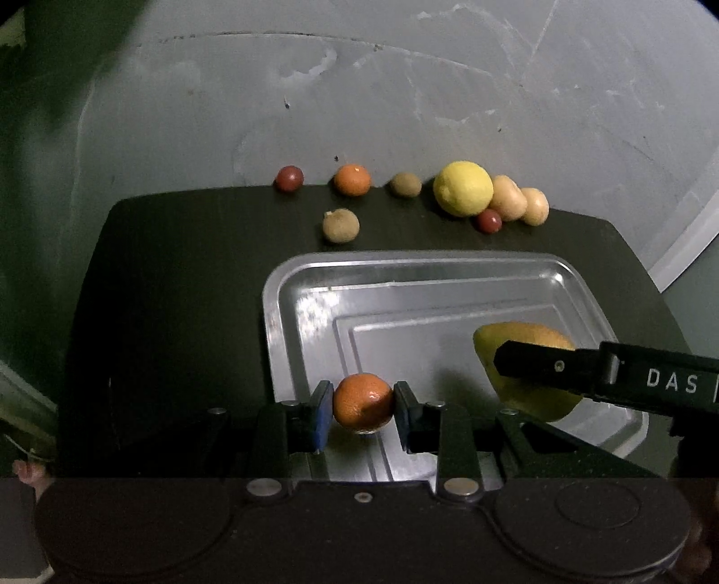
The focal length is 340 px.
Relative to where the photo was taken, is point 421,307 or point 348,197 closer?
point 421,307

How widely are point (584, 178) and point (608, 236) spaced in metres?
0.112

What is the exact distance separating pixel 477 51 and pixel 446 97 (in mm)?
54

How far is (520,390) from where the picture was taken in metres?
0.158

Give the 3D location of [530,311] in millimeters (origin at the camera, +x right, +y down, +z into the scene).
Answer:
(139, 1, 265)

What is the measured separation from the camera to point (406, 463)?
0.568ft

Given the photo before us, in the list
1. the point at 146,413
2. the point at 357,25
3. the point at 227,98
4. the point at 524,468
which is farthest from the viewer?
the point at 227,98

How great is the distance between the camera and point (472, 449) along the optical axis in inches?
2.92

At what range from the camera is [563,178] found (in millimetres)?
354

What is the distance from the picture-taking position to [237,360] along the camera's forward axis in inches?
7.25

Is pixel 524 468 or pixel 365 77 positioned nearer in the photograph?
pixel 524 468

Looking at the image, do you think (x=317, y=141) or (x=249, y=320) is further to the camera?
(x=317, y=141)

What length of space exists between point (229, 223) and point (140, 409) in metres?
0.155

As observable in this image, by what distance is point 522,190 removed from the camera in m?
0.330

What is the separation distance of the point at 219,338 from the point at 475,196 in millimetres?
238

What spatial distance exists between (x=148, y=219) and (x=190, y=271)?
76 mm

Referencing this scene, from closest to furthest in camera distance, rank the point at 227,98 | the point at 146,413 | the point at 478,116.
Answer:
the point at 146,413 → the point at 227,98 → the point at 478,116

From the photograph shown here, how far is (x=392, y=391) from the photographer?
15.0cm

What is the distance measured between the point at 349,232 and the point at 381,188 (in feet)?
0.324

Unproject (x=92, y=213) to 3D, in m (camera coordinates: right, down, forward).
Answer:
(-0.262, -0.092, 0.232)

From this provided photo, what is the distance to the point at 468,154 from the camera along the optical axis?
30.4 cm

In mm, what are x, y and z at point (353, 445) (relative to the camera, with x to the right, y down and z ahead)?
(-8, 73, 172)

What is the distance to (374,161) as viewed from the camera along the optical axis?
0.291 m
